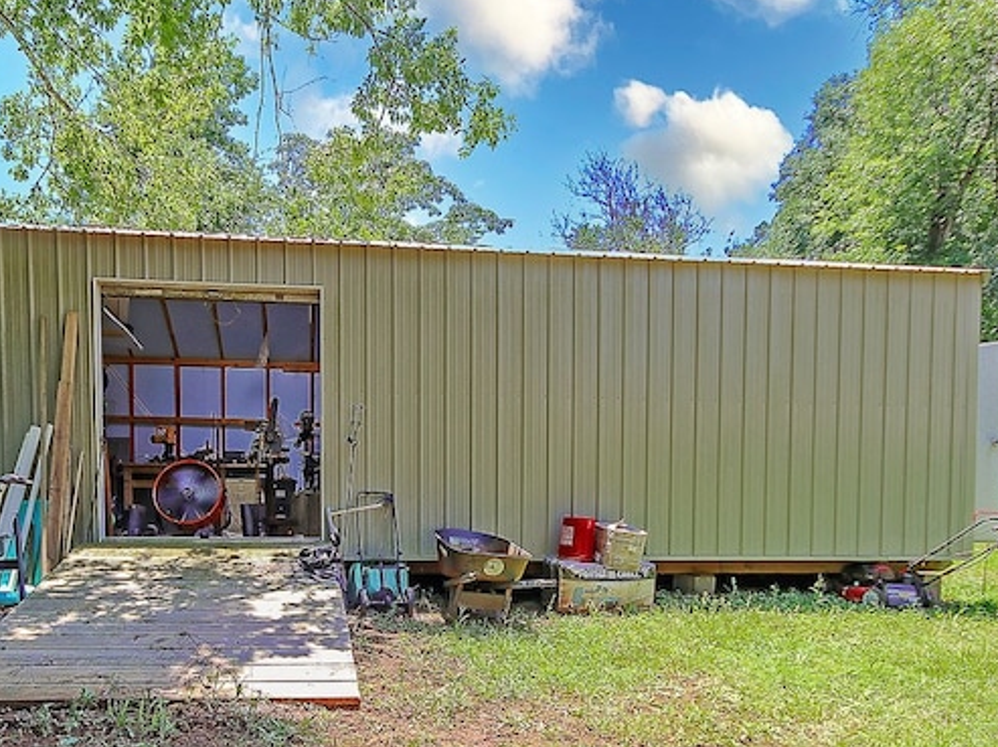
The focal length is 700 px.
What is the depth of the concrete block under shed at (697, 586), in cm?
588.7
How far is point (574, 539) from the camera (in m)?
5.531
